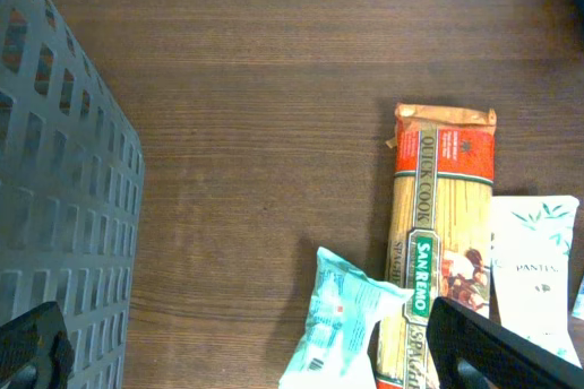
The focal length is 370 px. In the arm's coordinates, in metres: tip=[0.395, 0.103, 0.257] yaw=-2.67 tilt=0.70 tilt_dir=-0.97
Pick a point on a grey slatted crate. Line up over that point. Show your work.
Grey slatted crate: at (37, 236)
Spot straight below the gripper: (276, 290)
Gap right in the image ≈ -0.112 m
Gap up in the image ≈ 0.029 m
Image right, in the arm's axes = (cos(yaw), sin(yaw)) = (cos(-2.67), sin(-2.67)) = (-0.891, -0.454)
Image up, in the arm's axes = (-sin(yaw), cos(yaw)) = (0.454, -0.891)
Move = gap right × image right + gap up × image up = -0.112 × (-0.891, -0.454) + 0.029 × (0.454, -0.891) = (0.113, 0.025) m
Goal = tip + move = (0.395, 0.103) + (0.113, 0.025) = (0.508, 0.128) m
Length of the move = √(0.113² + 0.025²) = 0.116 m
Lined up before the move (within 0.02 m)? 0.116 ≥ 0.02, so no
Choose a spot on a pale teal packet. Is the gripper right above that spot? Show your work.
Pale teal packet: at (354, 301)
Spot straight below the gripper: (276, 290)
Gap right in the image ≈ 0.067 m
Gap up in the image ≈ -0.007 m
Image right, in the arm's axes = (cos(yaw), sin(yaw)) = (cos(-2.67), sin(-2.67)) = (-0.891, -0.454)
Image up, in the arm's axes = (-sin(yaw), cos(yaw)) = (0.454, -0.891)
Move = gap right × image right + gap up × image up = 0.067 × (-0.891, -0.454) + (-0.007) × (0.454, -0.891) = (-0.063, -0.024) m
Goal = tip + move = (0.395, 0.103) + (-0.063, -0.024) = (0.332, 0.079) m
Length of the move = √((-0.063)² + (-0.024)²) = 0.067 m
Lined up (within 0.02 m)? 0.067 ≥ 0.02, so no
